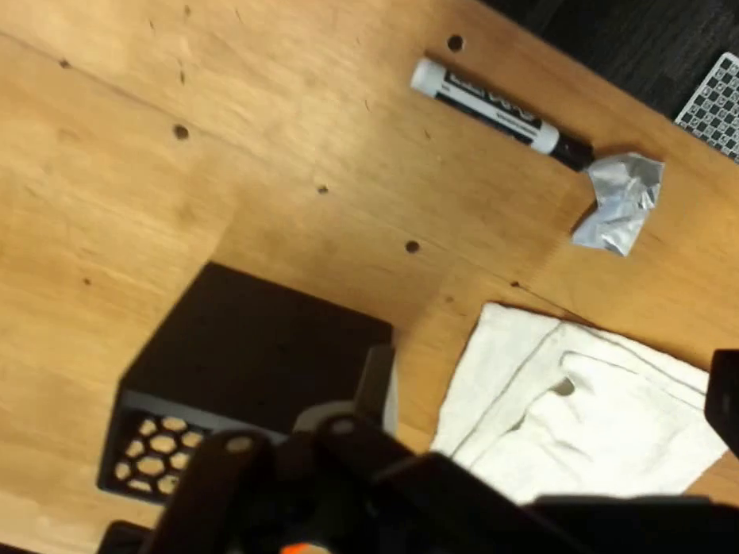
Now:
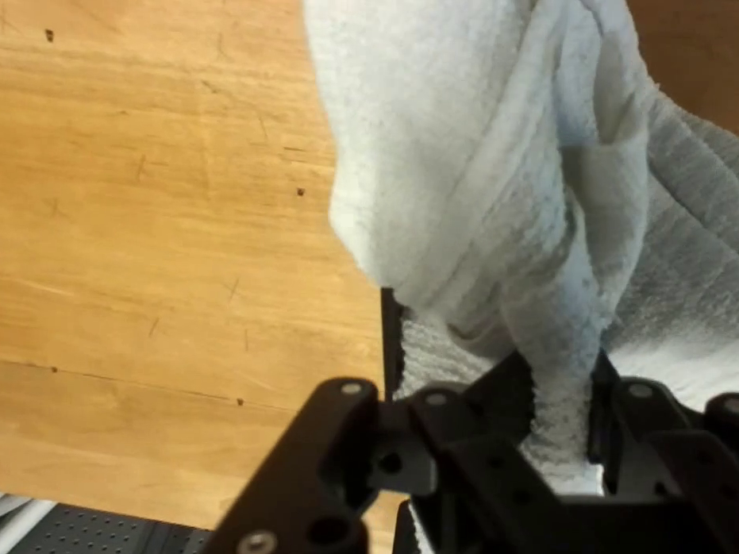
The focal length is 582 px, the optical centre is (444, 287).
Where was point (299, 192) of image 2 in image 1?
[86, 281]
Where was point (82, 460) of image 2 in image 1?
out of view
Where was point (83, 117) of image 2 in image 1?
out of view
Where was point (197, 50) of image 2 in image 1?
[25, 165]
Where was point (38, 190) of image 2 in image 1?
out of view
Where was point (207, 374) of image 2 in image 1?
out of view
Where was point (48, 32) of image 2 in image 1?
out of view
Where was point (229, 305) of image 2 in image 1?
out of view
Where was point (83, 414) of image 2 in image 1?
out of view
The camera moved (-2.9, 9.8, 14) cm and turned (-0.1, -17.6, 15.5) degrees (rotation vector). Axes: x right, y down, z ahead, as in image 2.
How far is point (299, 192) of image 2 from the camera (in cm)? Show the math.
Match in image 1: (86, 281)
Lens distortion: small
Corrected for the turn = (86, 281) rotated by (0.1, 17.6, -15.5) degrees = (307, 343)
Shift in y = 343 − 192 = 151 px
Pixels from centre = 343 − 287 = 56 px
Depth = (focal length × move down − pixels from centre × move ahead) / shift = (582 × 9.8 − 56 × 14) / 151 = (5703.6 − 784) / 151 = 4919.6 / 151 = 32.6 cm
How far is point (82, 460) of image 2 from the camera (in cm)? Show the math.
Match in image 1: out of view, so can't triangulate
Depth ≈ 46.3 cm
